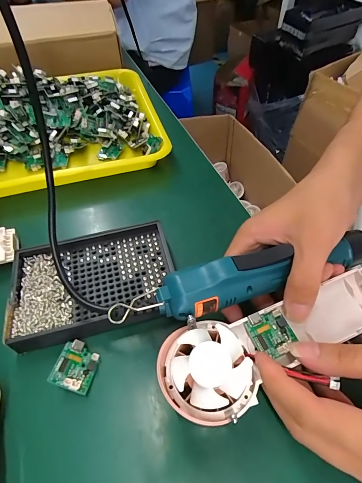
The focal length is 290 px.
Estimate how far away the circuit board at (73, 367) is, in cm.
21.6
